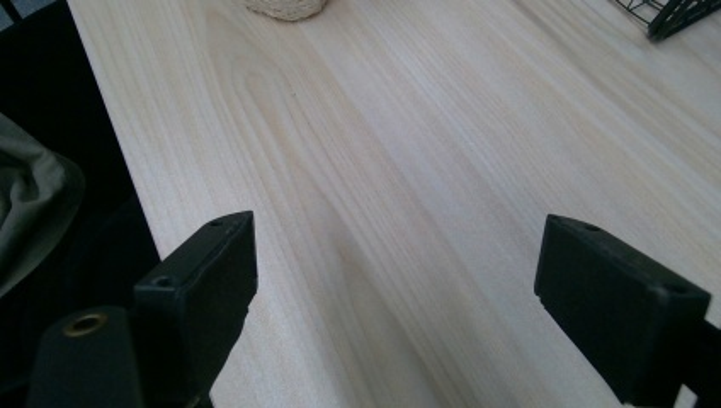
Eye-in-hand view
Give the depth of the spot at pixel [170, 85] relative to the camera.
about 189mm
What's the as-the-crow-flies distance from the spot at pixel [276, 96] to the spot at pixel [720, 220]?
about 195mm
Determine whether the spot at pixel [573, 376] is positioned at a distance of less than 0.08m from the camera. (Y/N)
N
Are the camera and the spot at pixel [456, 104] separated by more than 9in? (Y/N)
N
